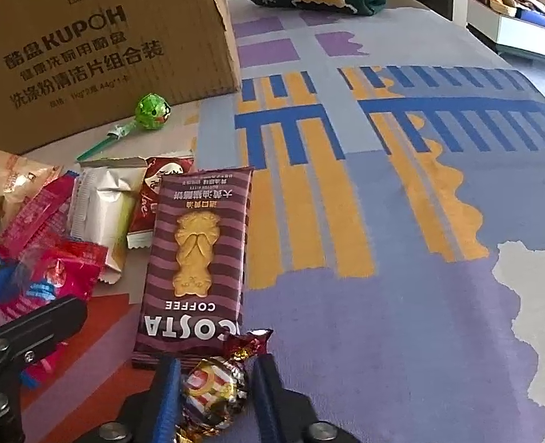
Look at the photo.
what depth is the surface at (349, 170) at 7.4 in.
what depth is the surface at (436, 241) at 6.0 in.
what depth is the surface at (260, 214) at 6.9 in.
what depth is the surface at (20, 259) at 5.4 in.
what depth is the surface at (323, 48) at 11.9 in.
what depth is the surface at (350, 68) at 10.6 in.
